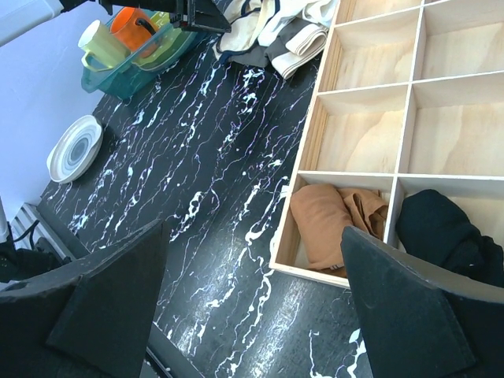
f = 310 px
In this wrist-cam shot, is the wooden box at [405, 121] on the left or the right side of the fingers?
right

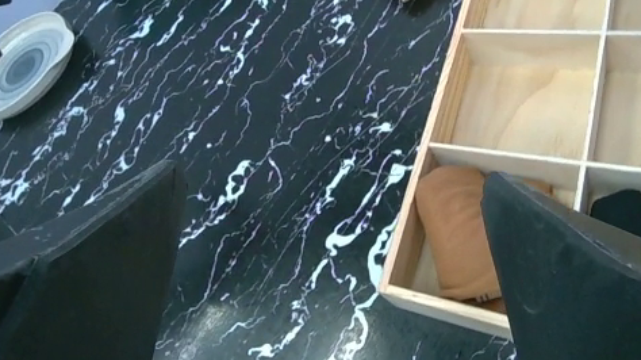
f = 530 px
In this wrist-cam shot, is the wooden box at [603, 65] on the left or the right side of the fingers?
right

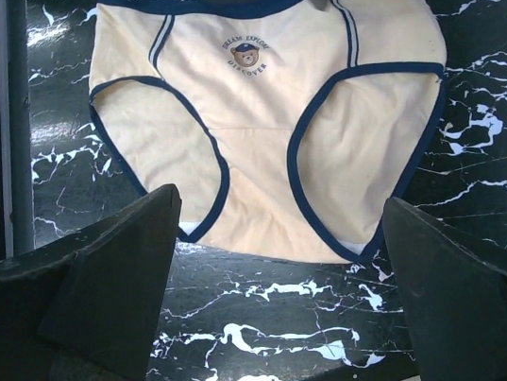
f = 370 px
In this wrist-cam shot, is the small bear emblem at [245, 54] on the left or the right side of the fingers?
left

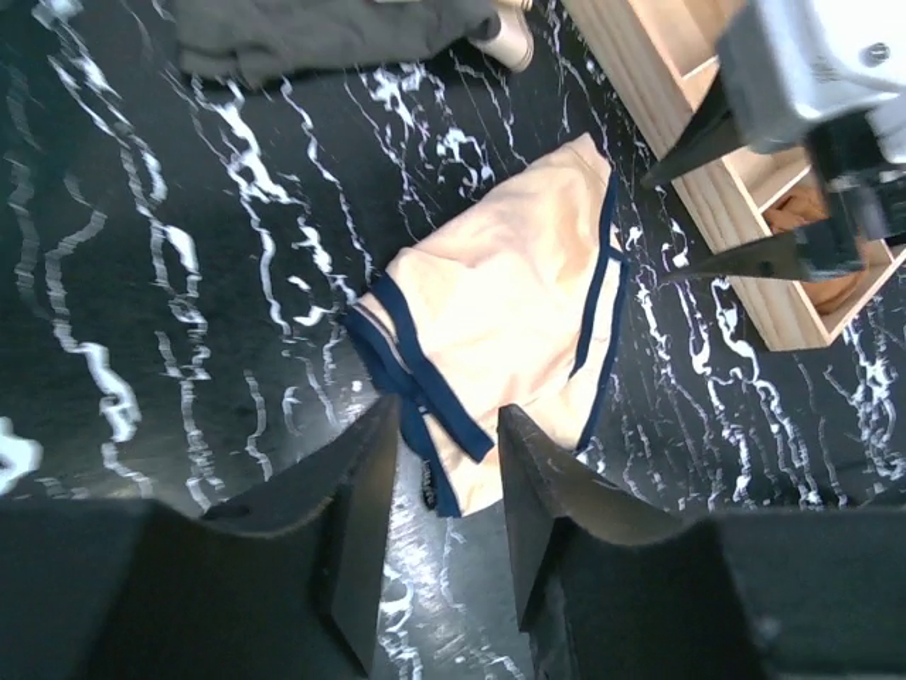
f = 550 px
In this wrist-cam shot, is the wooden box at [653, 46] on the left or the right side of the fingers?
right

